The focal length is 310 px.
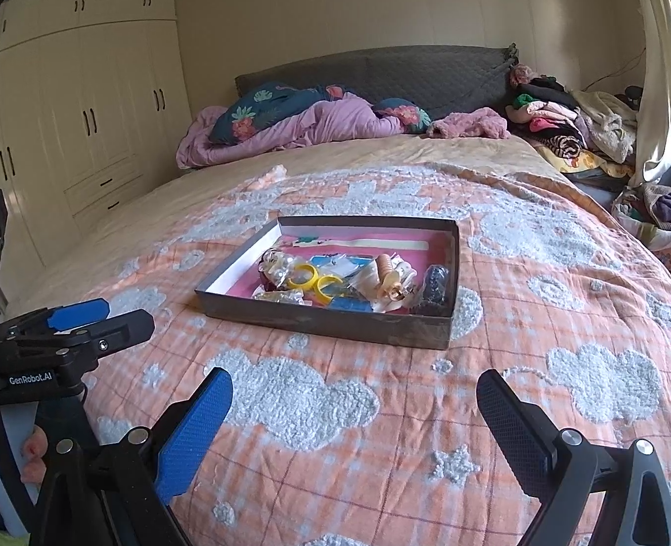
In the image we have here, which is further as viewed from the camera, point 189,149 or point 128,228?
point 189,149

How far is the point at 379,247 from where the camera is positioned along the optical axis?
0.453 meters

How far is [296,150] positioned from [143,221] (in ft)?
2.833

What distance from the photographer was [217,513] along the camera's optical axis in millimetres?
175

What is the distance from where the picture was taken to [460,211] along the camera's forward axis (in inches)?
21.27

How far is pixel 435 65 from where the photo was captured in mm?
1630

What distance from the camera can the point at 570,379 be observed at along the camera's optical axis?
20.1 cm

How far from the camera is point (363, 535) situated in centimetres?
14.8

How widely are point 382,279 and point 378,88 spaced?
6.559 ft

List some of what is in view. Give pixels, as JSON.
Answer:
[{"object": "bag", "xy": [662, 235]}, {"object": "wardrobe", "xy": [75, 126]}]

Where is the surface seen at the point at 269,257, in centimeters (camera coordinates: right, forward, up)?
(-8.7, 39.8, 2.1)

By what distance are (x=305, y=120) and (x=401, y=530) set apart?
5.576ft

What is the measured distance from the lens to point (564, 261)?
35.4 centimetres

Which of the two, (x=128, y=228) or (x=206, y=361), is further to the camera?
(x=128, y=228)

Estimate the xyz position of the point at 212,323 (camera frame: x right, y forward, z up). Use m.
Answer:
(-0.155, 0.357, -0.062)

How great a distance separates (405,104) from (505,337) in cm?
156.3

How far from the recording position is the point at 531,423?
0.217 ft

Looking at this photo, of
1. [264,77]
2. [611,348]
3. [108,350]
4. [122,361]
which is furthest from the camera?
[264,77]
